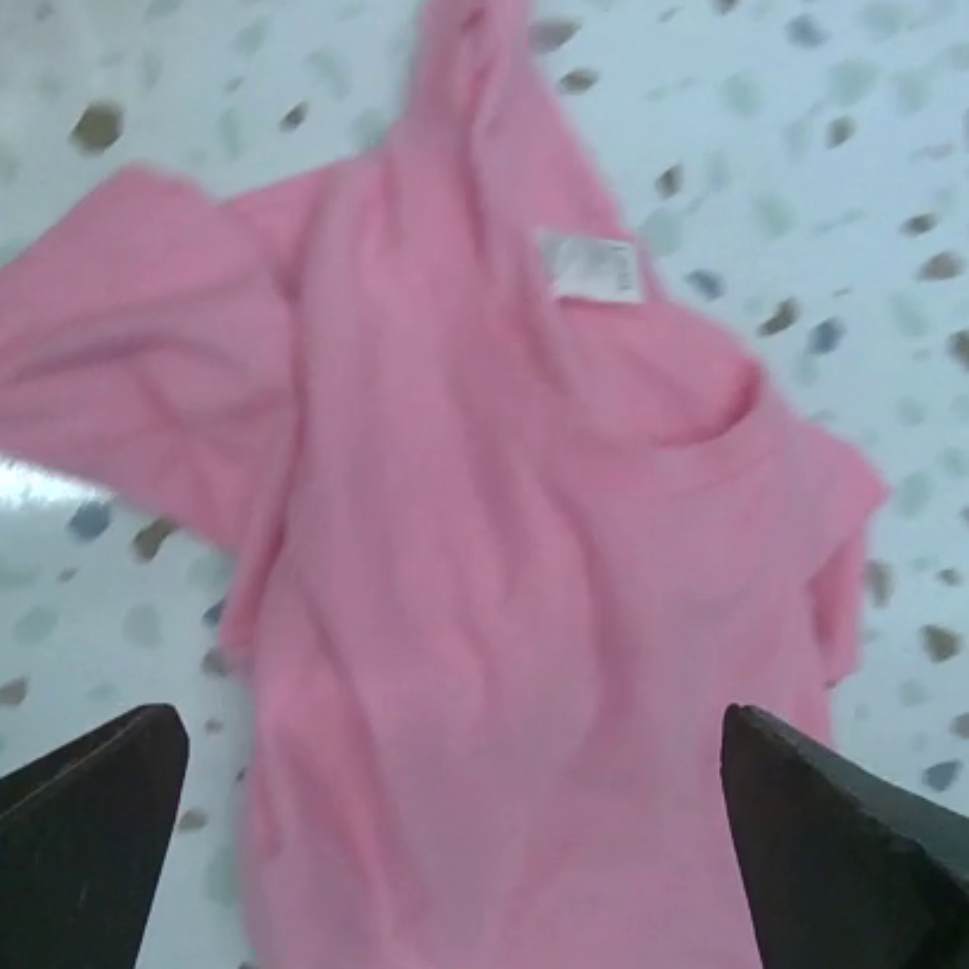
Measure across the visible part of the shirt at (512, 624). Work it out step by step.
Physical span: about 25.9 cm
Opposite edges: (241, 794), (826, 430)
Span in the image = sqrt((826 - 241)^2 + (794 - 430)^2) = 689 px
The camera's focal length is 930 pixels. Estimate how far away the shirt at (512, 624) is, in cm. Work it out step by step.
Distance from the camera = focal length * physical span / span in the image = 930 * 25.9 / 689 = 35.0 cm
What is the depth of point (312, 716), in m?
0.300
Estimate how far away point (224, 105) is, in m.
0.326
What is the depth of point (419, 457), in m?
0.326
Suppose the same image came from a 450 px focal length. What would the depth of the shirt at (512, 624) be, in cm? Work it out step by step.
Distance from the camera = focal length * physical span / span in the image = 450 * 25.9 / 689 = 16.9 cm
